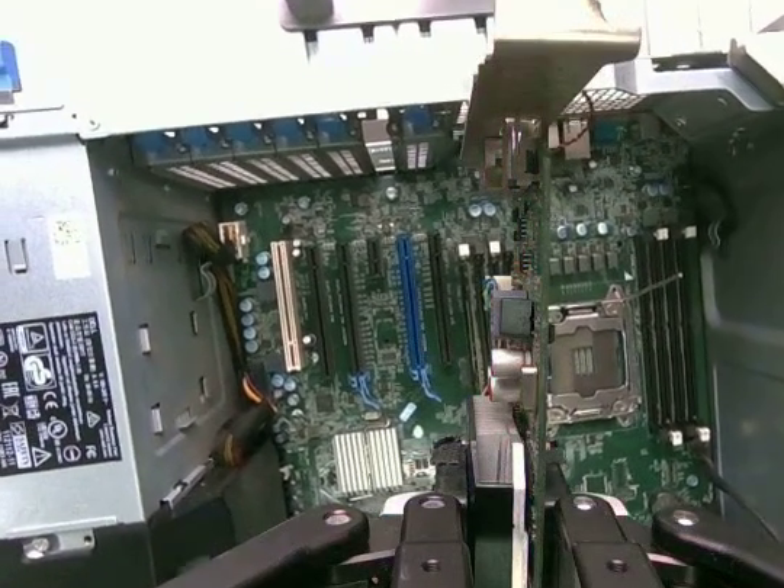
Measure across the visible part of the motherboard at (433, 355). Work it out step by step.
Physical size ≈ 30.2 cm
Opposite edges: (271, 386), (697, 306)
Apparent size = √((697 - 271)² + (386 - 306)²) = 433 px
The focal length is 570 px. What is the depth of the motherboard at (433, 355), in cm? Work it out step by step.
Distance = focal length · physical size / apparent size = 570 · 30.2 / 433 = 39.8 cm
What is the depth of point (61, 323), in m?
0.235
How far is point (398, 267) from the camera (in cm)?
38.7
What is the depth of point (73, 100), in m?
0.228
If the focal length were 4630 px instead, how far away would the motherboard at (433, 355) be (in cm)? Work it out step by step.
Distance = focal length · physical size / apparent size = 4630 · 30.2 / 433 = 322.9 cm
